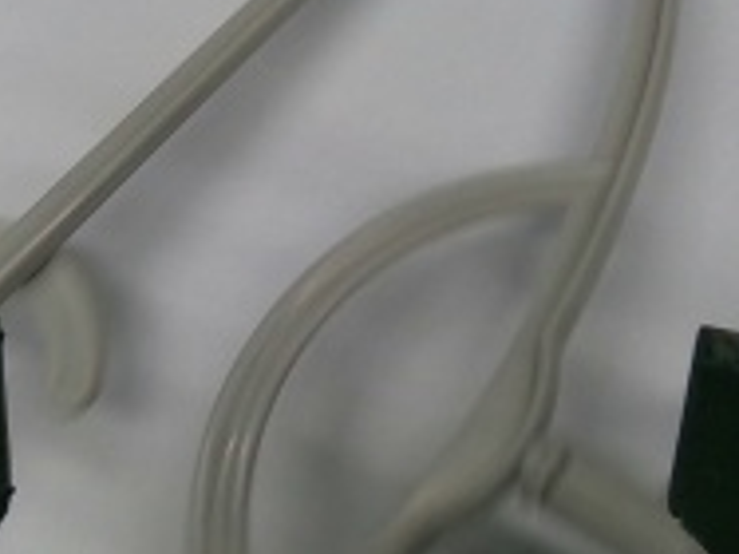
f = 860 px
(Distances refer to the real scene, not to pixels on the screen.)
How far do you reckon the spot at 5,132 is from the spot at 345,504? The straight-line distance between the spot at 5,132 and the spot at 345,504 is 12.4 centimetres.
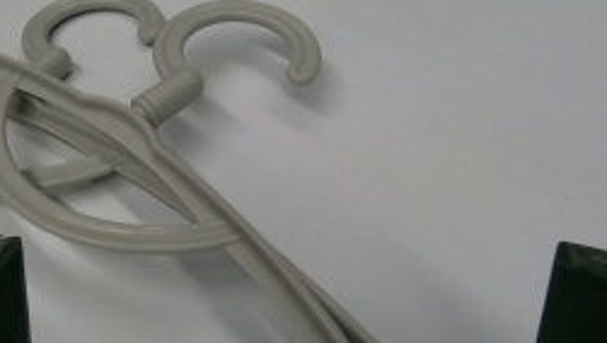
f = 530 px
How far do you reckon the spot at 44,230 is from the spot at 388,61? The straight-line distance between the spot at 44,230 and the spot at 388,61 is 16.2 centimetres.
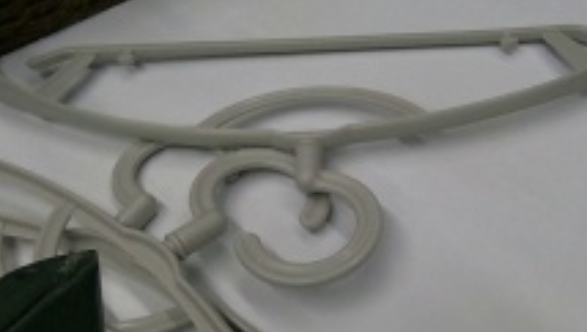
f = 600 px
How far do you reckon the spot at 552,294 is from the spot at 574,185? The straight-line distance between the spot at 552,294 and the spot at 574,185 is 6.6 centimetres.
